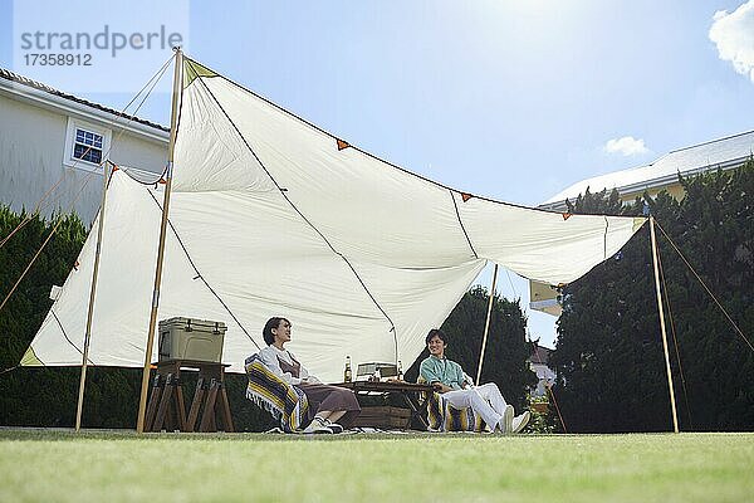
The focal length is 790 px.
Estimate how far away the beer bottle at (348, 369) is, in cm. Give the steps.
Endpoints: (348, 355), (347, 383)
True size: about 23.8 cm
Size in the image = sqrt((348 - 347)^2 + (383 - 355)^2) = 28 px
Depth = focal length * true size / size in the image = 790 * 23.8 / 28 = 671.5 cm
